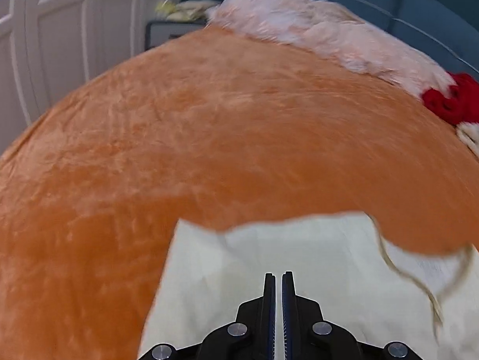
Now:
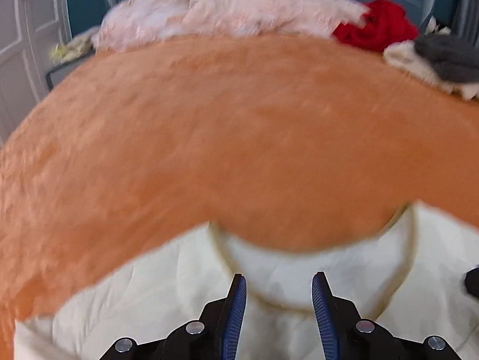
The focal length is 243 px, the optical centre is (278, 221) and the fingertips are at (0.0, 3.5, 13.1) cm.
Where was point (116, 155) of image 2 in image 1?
[272, 132]
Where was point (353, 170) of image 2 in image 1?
[432, 212]
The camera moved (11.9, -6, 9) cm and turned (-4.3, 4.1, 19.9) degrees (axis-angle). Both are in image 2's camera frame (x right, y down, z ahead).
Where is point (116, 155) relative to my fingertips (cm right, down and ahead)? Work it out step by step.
Same point in image 1: (272, 132)
Lens distortion: too large to triangulate
Depth: about 24.3 cm
Right of the camera: about -20.1 cm
Down from the camera: about -8.1 cm
From the fingertips = (right, down, depth) - fingertips = (-20.1, -8.1, 24.3) - (0.0, 3.5, 13.1) = (-20.1, -11.6, 11.2) cm
Between the fingers? no
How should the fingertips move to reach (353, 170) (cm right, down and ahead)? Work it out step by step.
Same point in image 1: (432, 212)
Lens distortion: too large to triangulate
Depth: about 25.7 cm
Right of the camera: about 8.2 cm
Down from the camera: about -5.6 cm
From the fingertips = (right, down, depth) - fingertips = (8.2, -5.6, 25.7) - (0.0, 3.5, 13.1) = (8.2, -9.1, 12.6) cm
Between the fingers? no
